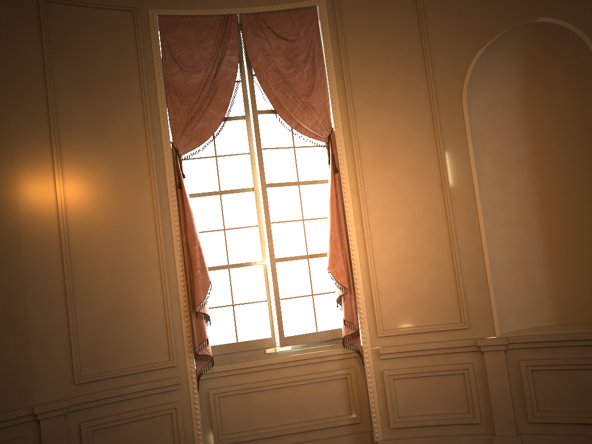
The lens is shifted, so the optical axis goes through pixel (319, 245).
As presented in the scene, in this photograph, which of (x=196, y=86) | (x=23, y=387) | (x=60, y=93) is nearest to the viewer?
(x=23, y=387)

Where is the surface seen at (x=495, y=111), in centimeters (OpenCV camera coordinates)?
(143, -109, 417)

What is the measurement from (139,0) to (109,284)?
88.2 inches

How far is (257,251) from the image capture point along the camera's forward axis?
4.29m

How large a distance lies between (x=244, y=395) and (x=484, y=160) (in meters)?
2.70

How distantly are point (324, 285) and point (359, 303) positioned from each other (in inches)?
15.0

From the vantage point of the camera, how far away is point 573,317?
158 inches

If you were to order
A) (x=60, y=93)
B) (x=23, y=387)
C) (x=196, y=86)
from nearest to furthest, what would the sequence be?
(x=23, y=387)
(x=60, y=93)
(x=196, y=86)

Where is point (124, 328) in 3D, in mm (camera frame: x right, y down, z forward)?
(-1426, 602, 3748)

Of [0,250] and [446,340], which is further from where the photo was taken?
[446,340]

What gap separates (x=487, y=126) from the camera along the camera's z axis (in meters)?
4.13

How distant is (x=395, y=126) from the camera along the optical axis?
409 centimetres

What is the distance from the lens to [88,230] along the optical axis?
3712mm

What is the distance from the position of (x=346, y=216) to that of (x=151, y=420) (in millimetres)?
2124

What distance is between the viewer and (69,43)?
3.79 metres

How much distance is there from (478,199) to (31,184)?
10.6ft

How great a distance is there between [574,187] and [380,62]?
181cm

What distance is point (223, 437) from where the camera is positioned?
162 inches

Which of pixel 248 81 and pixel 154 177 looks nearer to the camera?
pixel 154 177

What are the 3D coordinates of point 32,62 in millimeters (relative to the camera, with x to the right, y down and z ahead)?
(-2046, -1308, 3654)

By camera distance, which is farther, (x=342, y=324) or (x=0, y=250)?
(x=342, y=324)

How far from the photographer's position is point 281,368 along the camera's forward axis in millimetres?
4236

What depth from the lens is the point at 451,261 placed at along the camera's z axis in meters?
3.95
